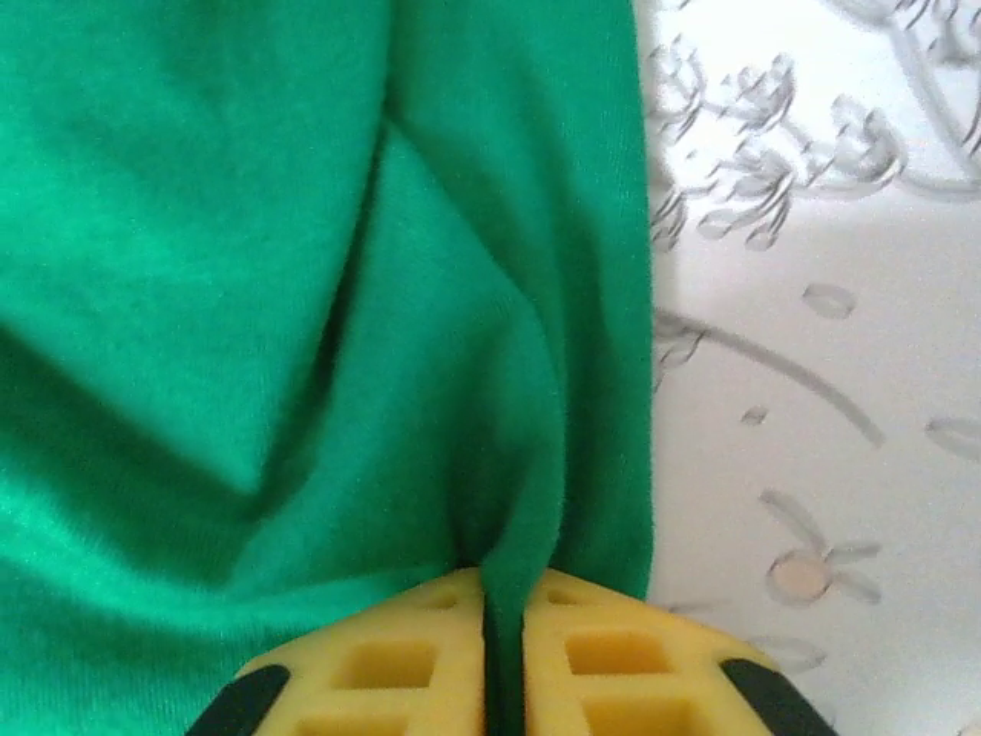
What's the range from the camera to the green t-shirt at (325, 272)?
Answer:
93 millimeters
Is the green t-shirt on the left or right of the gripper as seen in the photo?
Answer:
left
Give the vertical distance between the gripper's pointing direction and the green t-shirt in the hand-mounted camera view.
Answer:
up by 46 millimeters
